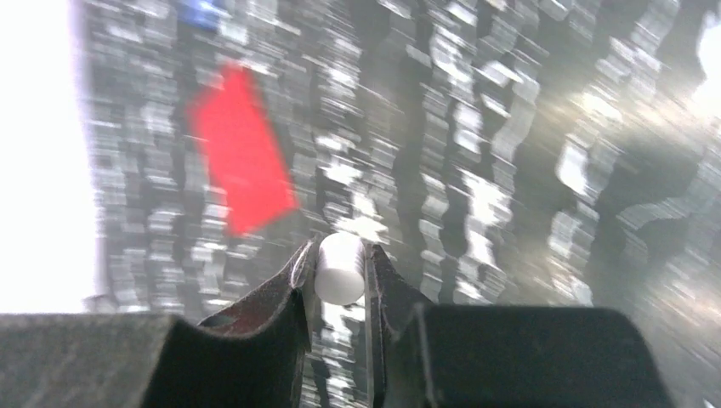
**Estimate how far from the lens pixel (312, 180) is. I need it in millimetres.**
356 millimetres.

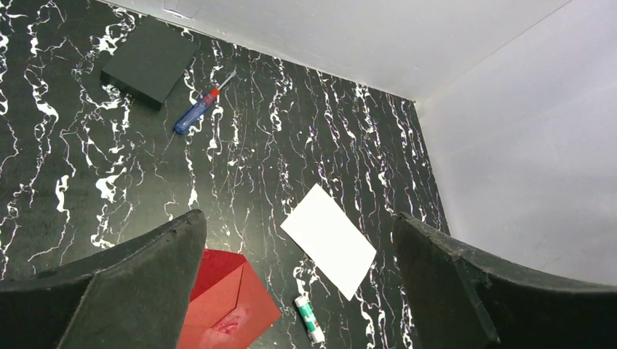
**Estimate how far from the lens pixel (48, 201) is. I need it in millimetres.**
414 millimetres.

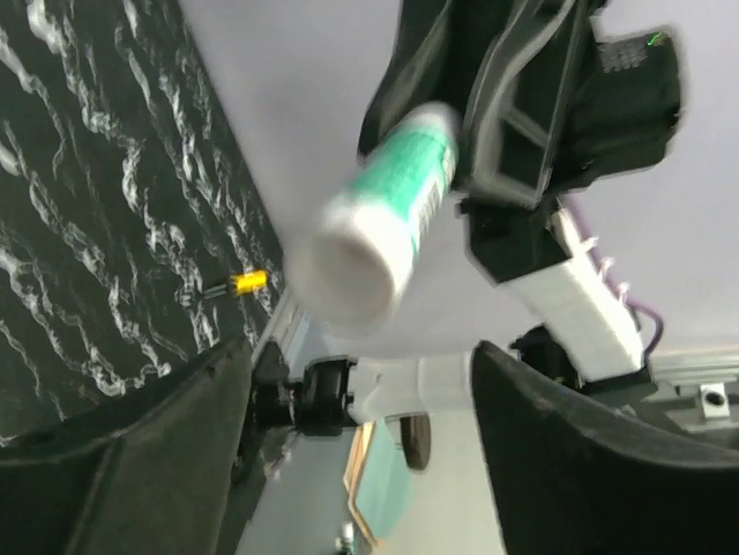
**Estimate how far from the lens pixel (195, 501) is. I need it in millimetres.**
99 millimetres.

